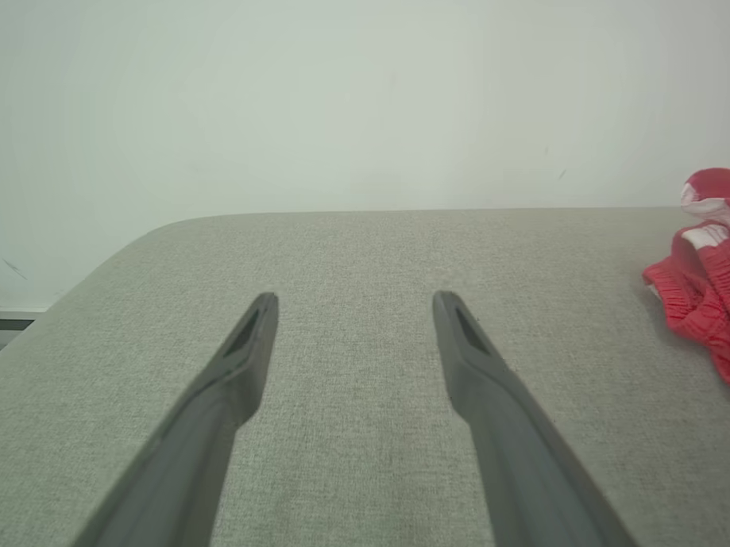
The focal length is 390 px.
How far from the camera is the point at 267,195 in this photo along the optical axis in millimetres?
666

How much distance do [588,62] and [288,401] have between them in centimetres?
60.7

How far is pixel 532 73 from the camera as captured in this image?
0.564 m

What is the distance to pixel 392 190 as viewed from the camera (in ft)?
2.143

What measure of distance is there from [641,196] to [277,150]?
0.590 meters

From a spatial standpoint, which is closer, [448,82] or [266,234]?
[266,234]

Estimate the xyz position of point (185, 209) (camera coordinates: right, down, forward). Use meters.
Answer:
(-0.319, -0.114, 0.682)

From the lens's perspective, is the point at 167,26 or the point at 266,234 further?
the point at 167,26

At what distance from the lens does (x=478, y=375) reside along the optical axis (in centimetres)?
8.3

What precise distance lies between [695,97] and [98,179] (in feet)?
3.128

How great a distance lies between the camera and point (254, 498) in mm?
185

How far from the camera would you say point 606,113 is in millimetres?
585

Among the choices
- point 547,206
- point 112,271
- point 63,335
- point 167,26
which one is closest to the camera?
point 63,335

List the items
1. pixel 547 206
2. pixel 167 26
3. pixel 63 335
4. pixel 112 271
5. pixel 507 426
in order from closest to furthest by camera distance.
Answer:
pixel 507 426 → pixel 63 335 → pixel 112 271 → pixel 167 26 → pixel 547 206

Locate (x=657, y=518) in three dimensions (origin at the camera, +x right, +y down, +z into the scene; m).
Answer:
(0.136, 0.113, 0.173)

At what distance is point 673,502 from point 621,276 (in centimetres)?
18.8

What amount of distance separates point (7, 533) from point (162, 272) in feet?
0.794

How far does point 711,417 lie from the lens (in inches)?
8.36

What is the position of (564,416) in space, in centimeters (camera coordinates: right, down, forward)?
(11.2, 8.1, 21.8)

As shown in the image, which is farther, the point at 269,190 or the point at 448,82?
the point at 269,190

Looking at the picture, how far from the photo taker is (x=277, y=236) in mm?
422

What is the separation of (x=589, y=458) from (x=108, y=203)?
792mm

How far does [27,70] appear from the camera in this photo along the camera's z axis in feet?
1.933
